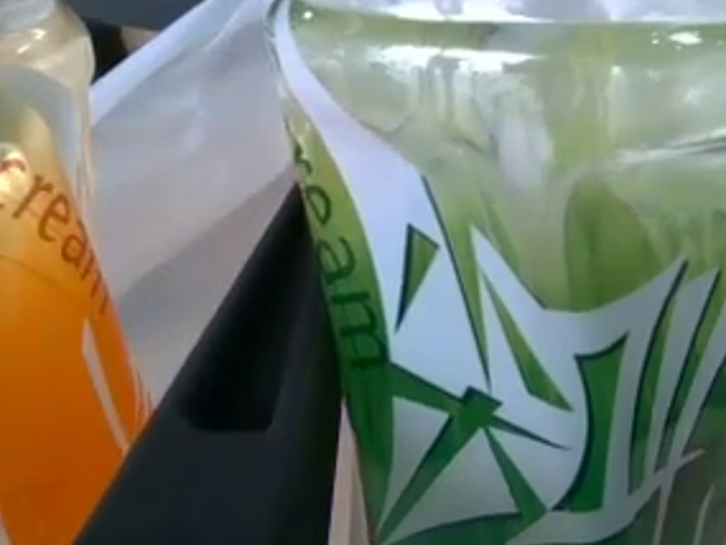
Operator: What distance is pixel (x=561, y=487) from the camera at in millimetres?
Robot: I'd estimate 86 millimeters.
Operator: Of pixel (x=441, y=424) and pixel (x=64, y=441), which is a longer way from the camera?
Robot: Pixel (x=64, y=441) lies farther out.
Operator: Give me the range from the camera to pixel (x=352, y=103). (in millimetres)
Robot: Its depth is about 77 millimeters.
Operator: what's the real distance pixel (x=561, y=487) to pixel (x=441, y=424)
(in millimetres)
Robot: Estimated: 14 millimeters.
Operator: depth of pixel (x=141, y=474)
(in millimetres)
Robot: 80 millimeters or so.
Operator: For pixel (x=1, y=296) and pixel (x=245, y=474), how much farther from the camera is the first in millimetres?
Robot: Close to 34 millimeters.
